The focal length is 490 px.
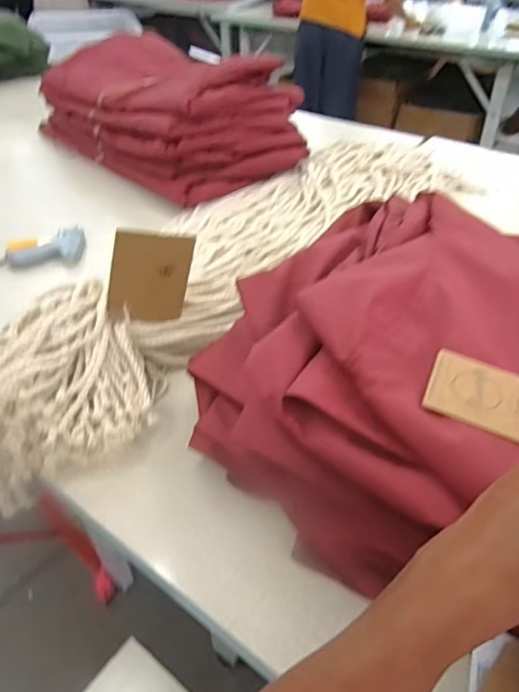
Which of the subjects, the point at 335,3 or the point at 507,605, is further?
the point at 335,3

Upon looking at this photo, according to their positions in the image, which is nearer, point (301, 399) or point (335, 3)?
point (301, 399)

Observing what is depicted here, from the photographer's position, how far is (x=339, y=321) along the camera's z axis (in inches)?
14.12

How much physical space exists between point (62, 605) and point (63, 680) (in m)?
0.14

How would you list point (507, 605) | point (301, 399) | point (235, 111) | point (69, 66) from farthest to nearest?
point (69, 66), point (235, 111), point (301, 399), point (507, 605)

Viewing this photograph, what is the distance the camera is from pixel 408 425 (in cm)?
31.2

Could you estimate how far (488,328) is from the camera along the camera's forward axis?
36.9 centimetres

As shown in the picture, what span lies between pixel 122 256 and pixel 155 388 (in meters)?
0.15

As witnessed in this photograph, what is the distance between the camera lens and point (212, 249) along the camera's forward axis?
72.2 cm

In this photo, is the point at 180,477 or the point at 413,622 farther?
the point at 180,477

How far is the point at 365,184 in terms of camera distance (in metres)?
0.88

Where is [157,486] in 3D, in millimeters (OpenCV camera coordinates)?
(-101, 139, 485)

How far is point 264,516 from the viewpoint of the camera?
1.491 ft

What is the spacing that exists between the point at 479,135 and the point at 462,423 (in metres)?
2.43

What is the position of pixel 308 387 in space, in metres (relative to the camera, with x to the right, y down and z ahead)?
(0.035, 0.029, 0.346)

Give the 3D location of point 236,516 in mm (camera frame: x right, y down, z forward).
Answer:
(-22, 160, 459)

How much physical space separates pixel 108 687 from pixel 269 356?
496 millimetres

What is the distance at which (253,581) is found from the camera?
0.41m

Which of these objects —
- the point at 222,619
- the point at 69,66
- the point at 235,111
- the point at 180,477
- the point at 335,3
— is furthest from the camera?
the point at 335,3

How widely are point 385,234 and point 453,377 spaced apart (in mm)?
204

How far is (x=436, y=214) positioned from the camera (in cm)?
49.6

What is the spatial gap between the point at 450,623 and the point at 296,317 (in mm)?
244

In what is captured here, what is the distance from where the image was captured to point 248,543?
17.22 inches
